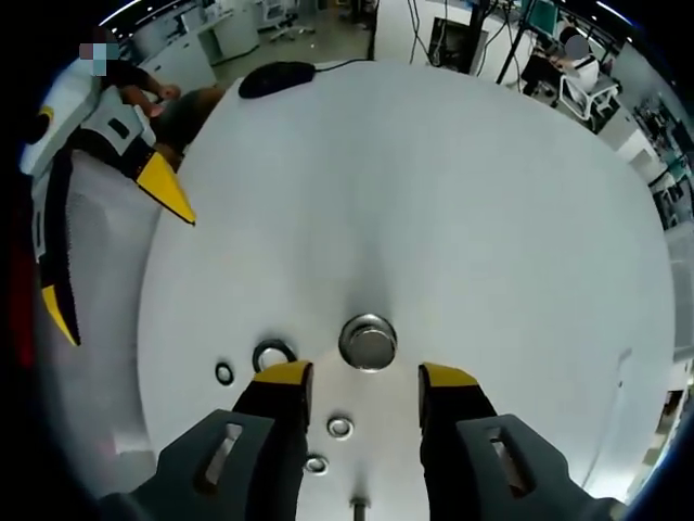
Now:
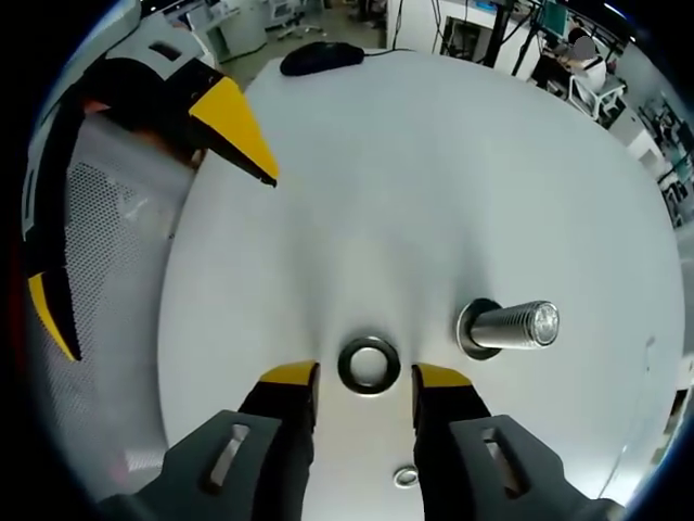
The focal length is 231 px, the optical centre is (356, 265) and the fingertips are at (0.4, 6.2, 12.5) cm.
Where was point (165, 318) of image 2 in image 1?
[146, 318]
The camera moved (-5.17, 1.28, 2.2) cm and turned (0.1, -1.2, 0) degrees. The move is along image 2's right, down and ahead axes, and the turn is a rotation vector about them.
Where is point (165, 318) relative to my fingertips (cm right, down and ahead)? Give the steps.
Match in image 1: (146, 318)
Lens distortion: too large to triangulate
Depth ≈ 13.5 cm
Right of the camera ≈ -15.5 cm
Down from the camera ≈ 4.3 cm
Offset = (right, down, depth) - fingertips = (-15.5, 4.3, 13.5) - (0.4, 6.2, 12.5) = (-15.9, -1.9, 1.0) cm
Would the fingertips close on that exact spot? no
